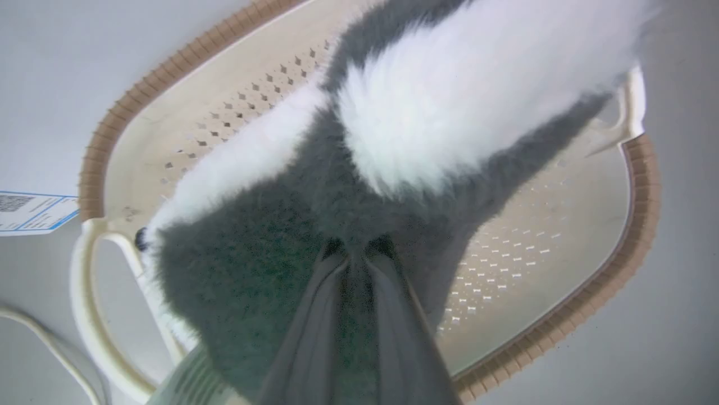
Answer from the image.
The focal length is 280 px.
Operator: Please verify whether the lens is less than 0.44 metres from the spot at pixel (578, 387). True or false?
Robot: true
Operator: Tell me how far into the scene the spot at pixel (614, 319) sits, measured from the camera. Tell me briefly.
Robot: About 0.297 metres from the camera.
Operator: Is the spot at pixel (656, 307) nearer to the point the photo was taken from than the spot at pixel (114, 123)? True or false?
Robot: false
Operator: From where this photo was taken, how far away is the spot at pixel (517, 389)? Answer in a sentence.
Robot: That's 0.294 metres.
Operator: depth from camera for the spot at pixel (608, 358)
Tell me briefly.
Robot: Roughly 0.290 metres from the viewpoint.
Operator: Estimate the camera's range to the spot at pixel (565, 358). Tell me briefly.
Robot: 0.296 metres.
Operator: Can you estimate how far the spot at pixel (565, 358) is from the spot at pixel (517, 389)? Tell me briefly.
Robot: Around 0.064 metres.
